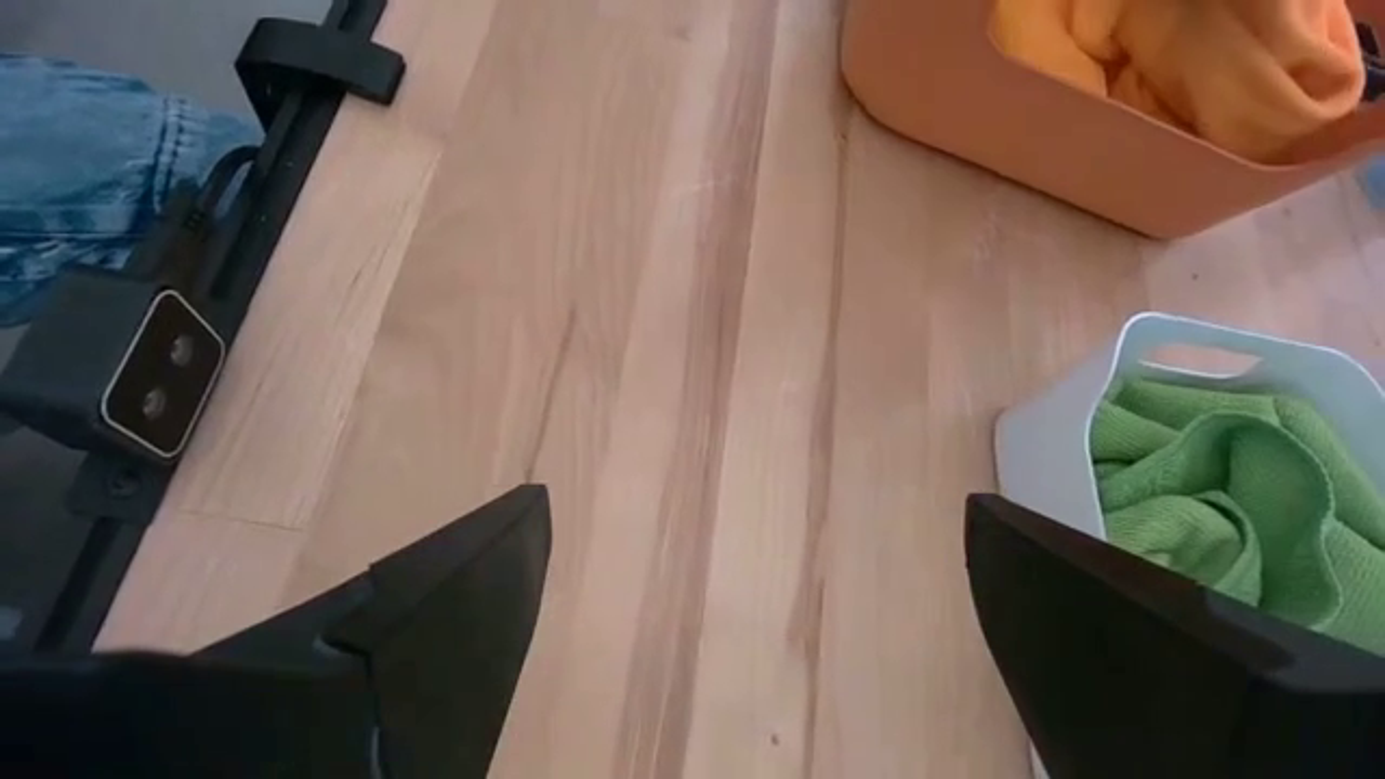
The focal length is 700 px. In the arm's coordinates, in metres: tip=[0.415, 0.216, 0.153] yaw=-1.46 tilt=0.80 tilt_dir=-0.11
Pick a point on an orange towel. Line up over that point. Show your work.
Orange towel: pixel (1243, 68)
Where the gripper would land: (631, 616)
Offset right in the image ≈ 0.276 m
Offset up in the image ≈ 0.252 m
Image right, in the arm's axes = (cos(yaw), sin(yaw)) = (cos(-1.46), sin(-1.46)) = (0.111, -0.994)
Image up, in the arm's axes = (-sin(yaw), cos(yaw)) = (0.994, 0.111)
Move = offset right × image right + offset up × image up = 0.276 × (0.111, -0.994) + 0.252 × (0.994, 0.111) = (0.281, -0.246) m
Goal = tip + move = (0.415, 0.216) + (0.281, -0.246) = (0.696, -0.030) m
Length of the move = √(0.281² + (-0.246)²) = 0.373 m
Lined up already (within 0.02 m)? 0.373 ≥ 0.02, so no
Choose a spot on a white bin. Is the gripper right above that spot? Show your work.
White bin: pixel (1046, 477)
Where the gripper would land: (631, 616)
Offset right in the image ≈ 0.161 m
Offset up in the image ≈ 0.055 m
Image right, in the arm's axes = (cos(yaw), sin(yaw)) = (cos(-1.46), sin(-1.46)) = (0.111, -0.994)
Image up, in the arm's axes = (-sin(yaw), cos(yaw)) = (0.994, 0.111)
Move = offset right × image right + offset up × image up = 0.161 × (0.111, -0.994) + 0.055 × (0.994, 0.111) = (0.073, -0.154) m
Goal = tip + move = (0.415, 0.216) + (0.073, -0.154) = (0.488, 0.062) m
Length of the move = √(0.073² + (-0.154)²) = 0.170 m
Lined up (within 0.02 m)? 0.170 ≥ 0.02, so no
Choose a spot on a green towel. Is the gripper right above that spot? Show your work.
Green towel: pixel (1243, 500)
Where the gripper would land: (631, 616)
Offset right in the image ≈ 0.213 m
Offset up in the image ≈ 0.039 m
Image right, in the arm's axes = (cos(yaw), sin(yaw)) = (cos(-1.46), sin(-1.46)) = (0.111, -0.994)
Image up, in the arm's axes = (-sin(yaw), cos(yaw)) = (0.994, 0.111)
Move = offset right × image right + offset up × image up = 0.213 × (0.111, -0.994) + 0.039 × (0.994, 0.111) = (0.062, -0.207) m
Goal = tip + move = (0.415, 0.216) + (0.062, -0.207) = (0.477, 0.009) m
Length of the move = √(0.062² + (-0.207)²) = 0.216 m
Lined up (within 0.02 m)? 0.216 ≥ 0.02, so no
